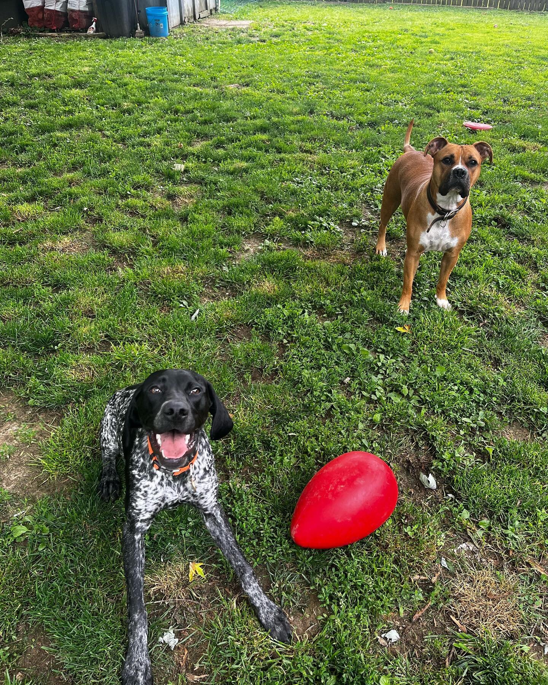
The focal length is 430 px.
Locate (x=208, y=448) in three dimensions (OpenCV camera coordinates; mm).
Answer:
(-417, 677, 2746)

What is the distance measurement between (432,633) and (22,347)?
3585mm

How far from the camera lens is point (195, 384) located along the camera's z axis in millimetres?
2455

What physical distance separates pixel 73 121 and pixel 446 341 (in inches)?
275

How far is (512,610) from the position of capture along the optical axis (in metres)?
2.34

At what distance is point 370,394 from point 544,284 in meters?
2.59

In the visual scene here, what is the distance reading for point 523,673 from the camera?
6.85 ft

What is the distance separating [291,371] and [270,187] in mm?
3329

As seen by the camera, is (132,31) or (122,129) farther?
(132,31)

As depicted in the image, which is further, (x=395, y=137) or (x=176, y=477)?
(x=395, y=137)

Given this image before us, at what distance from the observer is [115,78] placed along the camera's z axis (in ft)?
30.2

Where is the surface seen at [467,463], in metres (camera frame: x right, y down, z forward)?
(1.35, 0.84, 3.00)

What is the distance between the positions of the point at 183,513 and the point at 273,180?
479cm

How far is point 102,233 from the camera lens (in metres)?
4.90

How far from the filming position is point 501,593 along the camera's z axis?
240 centimetres

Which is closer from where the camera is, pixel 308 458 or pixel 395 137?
pixel 308 458

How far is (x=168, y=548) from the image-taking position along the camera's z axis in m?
2.55

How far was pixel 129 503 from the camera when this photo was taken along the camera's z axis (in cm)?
243

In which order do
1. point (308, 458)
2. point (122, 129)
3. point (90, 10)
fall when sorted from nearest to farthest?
point (308, 458) < point (122, 129) < point (90, 10)

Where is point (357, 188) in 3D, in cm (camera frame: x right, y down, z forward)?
(118, -218, 609)

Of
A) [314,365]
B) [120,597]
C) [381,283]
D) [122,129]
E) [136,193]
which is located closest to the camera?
[120,597]

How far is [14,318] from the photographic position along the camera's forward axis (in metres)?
3.81

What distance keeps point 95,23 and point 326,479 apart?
1508 centimetres
